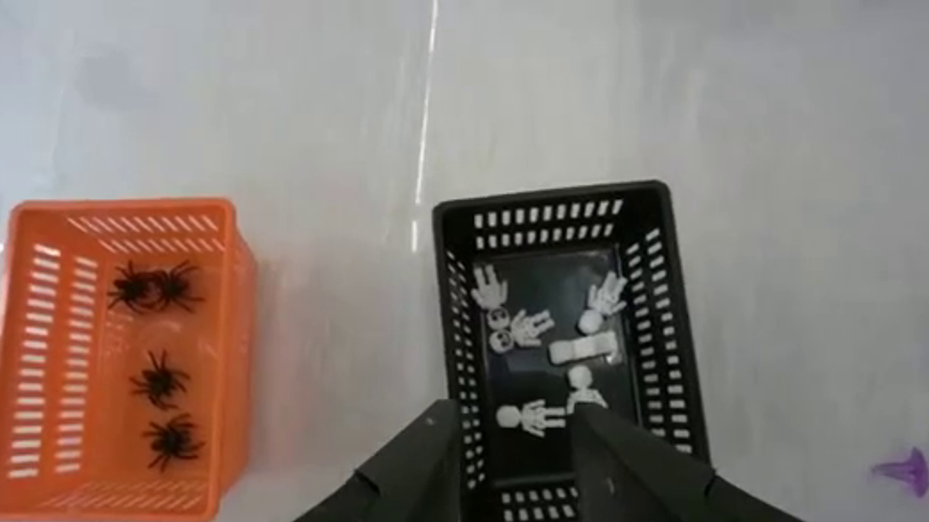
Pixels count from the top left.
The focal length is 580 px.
How far must I translate sideways so my jaws align with the black tray at 667,339?

0.085 m right

How far forward, along the gripper's axis, is the black tray at 667,339 from the tips of the jaws?

0.158 m

